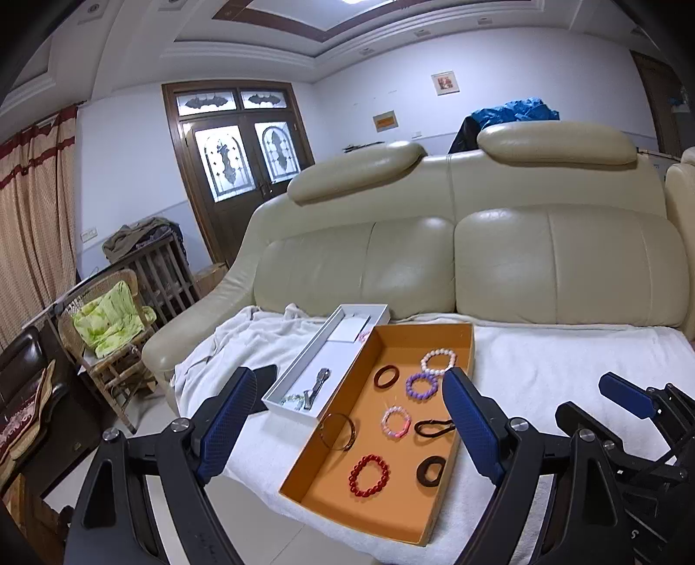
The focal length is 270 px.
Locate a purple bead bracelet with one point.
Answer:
(421, 385)

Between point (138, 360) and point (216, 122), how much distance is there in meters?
2.92

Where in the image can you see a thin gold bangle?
[337,431]

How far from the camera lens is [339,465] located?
34.7 centimetres

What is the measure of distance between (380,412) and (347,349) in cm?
20.1

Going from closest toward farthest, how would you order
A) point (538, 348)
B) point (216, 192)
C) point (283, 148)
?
point (538, 348)
point (216, 192)
point (283, 148)

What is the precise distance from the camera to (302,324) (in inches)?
29.07

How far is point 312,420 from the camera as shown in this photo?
0.40 meters

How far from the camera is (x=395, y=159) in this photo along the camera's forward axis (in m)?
0.72

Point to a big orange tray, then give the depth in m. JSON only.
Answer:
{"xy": [435, 513], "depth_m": 0.215}

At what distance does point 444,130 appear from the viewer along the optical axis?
315.3 cm

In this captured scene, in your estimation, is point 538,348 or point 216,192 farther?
point 216,192

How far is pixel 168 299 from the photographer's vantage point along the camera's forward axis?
5.616 feet

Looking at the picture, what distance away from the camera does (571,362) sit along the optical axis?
0.34 meters

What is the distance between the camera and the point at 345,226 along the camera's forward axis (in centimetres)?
84.1

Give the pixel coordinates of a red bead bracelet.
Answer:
(369, 475)

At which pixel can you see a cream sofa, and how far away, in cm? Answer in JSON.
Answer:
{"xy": [435, 244], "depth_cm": 64.1}

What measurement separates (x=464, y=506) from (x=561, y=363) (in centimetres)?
29.6

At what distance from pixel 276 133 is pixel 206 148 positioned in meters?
1.27

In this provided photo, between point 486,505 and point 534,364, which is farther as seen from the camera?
point 534,364

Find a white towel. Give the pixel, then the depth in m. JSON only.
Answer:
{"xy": [565, 361], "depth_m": 0.348}

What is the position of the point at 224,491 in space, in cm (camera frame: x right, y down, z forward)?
(-45.3, 71.5, 71.2)

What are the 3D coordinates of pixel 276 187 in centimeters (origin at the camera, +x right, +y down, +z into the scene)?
(-100.9, -156.2, 346.4)
